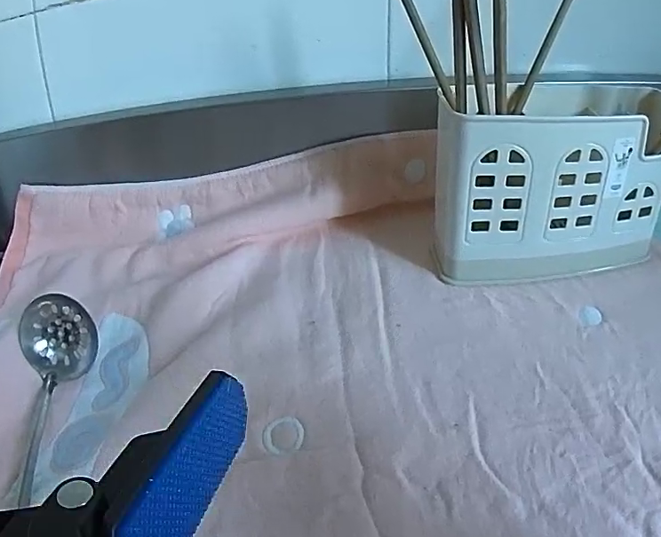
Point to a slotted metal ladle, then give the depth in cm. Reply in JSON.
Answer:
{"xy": [52, 360], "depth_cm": 36.1}

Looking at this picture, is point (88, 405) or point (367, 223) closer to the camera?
point (88, 405)

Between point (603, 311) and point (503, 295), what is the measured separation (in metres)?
0.08

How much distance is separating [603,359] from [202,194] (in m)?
0.37

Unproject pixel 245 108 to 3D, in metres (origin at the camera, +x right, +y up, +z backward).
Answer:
(-0.079, 0.137, -0.465)

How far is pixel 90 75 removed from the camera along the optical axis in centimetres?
45.2

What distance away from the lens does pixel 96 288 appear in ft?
1.44

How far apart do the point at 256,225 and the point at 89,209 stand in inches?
6.57

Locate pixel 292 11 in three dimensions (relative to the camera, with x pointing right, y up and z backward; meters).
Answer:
(-0.042, 0.220, -0.439)

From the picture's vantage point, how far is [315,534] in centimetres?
26.8

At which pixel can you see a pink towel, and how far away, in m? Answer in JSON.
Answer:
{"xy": [426, 414], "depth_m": 0.326}

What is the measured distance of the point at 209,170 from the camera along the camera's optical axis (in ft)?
1.61

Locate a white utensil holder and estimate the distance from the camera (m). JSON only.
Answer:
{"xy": [550, 201], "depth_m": 0.375}

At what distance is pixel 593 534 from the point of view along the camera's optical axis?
24.4 centimetres

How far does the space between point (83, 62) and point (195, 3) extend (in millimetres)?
120

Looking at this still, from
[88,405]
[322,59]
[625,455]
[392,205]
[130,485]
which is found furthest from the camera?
[392,205]

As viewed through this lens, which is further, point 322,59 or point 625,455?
point 322,59

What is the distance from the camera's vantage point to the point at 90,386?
0.36 metres

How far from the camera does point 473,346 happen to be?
36.8cm

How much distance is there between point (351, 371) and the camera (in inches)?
14.15
